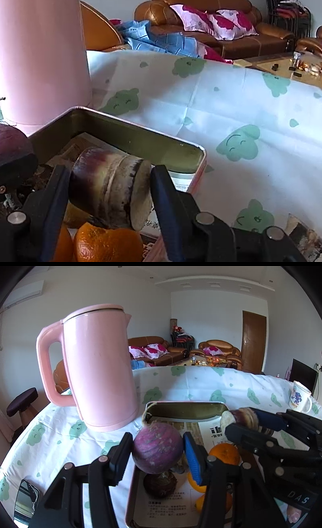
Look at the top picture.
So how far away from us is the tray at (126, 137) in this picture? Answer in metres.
Approximately 0.246 m.

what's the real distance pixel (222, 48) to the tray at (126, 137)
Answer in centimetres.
Approximately 213.5 cm.

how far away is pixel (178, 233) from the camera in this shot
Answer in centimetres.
Approximately 7.8 cm.

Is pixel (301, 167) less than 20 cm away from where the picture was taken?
No.

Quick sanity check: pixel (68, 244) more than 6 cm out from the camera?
Yes.

